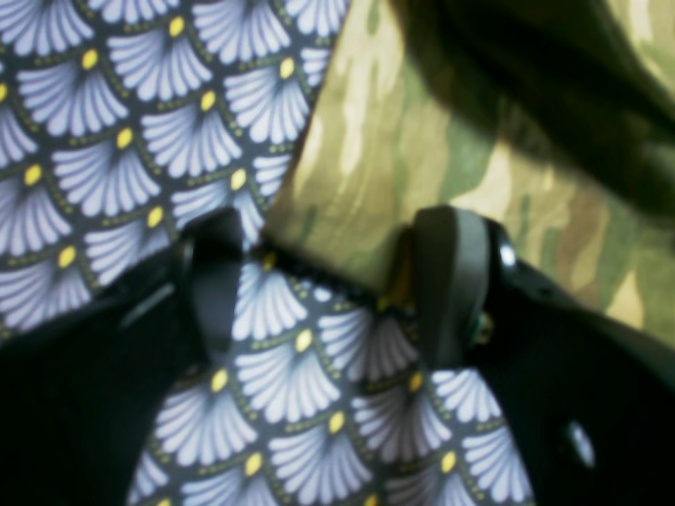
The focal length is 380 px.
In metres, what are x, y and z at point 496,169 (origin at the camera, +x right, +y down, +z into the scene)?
(0.054, -0.028, 0.130)

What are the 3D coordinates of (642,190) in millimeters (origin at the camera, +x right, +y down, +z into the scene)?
(101, -21, 128)

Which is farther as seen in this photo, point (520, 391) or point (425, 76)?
point (425, 76)

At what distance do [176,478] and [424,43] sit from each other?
0.159 m

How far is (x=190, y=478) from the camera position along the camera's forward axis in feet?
0.372

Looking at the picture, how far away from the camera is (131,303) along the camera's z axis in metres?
0.069

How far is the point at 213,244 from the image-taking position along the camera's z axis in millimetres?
87

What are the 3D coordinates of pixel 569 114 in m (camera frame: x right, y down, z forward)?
(0.076, -0.045, 0.126)

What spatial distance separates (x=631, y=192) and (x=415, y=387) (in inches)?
3.85

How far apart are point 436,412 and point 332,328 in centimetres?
4.5

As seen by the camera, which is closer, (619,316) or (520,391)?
(520,391)

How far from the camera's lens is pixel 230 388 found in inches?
4.62

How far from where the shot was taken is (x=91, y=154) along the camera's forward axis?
0.117 meters

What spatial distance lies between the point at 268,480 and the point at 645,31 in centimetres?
20.3

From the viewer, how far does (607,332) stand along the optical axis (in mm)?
62

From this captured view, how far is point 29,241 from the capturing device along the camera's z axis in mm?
114

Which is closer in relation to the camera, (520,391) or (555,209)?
(520,391)

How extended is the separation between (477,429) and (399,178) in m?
0.087

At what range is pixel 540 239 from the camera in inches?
5.11

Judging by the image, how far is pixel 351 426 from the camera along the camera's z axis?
4.78 inches
